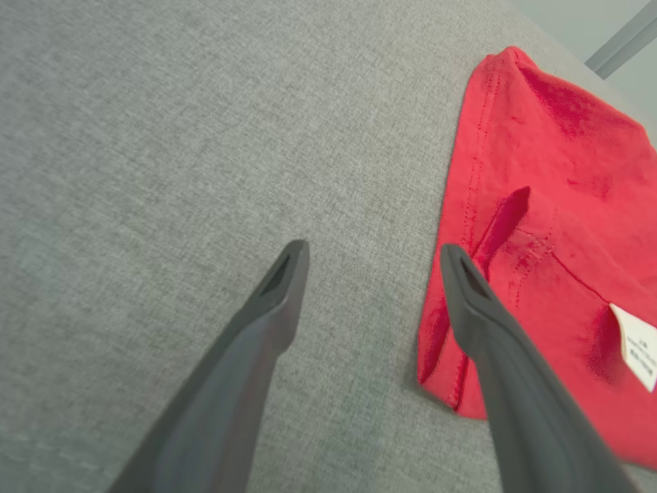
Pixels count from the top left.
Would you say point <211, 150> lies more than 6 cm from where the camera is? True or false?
True.
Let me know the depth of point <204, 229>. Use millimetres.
Somewhere near 109 mm.
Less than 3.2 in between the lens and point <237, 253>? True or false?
False.
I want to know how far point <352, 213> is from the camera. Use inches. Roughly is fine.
Approximately 5 in.
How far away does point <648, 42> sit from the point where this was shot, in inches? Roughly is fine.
It's roughly 19 in from the lens.
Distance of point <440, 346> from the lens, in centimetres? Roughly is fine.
It's 12 cm away.
